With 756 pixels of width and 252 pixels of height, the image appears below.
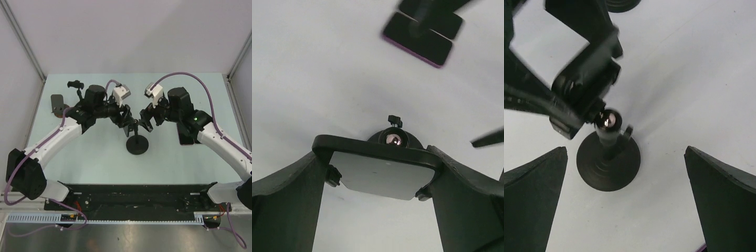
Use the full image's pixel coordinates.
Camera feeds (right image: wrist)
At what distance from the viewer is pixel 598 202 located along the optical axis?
361mm

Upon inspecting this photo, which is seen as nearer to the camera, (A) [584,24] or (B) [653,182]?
(A) [584,24]

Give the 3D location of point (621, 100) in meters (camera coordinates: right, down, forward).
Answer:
(-0.016, -0.051, 0.403)

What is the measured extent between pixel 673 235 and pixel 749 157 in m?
0.197

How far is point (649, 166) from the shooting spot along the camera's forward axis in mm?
374

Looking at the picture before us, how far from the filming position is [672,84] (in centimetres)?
41.0

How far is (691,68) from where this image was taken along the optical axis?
417 millimetres

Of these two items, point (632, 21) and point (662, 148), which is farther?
point (632, 21)

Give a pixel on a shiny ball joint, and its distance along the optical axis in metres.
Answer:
[607,121], 0.195 metres

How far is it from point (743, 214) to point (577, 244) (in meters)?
0.345

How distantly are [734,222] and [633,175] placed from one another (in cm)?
29.1

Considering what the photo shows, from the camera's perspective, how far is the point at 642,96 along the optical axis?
40.5 centimetres

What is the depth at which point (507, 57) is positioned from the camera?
10.4 centimetres

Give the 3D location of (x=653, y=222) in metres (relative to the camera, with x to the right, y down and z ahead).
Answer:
(0.041, 0.168, 0.352)

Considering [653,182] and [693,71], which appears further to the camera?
[693,71]

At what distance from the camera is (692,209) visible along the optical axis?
357 millimetres

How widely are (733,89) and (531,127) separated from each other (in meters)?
0.401

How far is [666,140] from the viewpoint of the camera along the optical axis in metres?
0.385
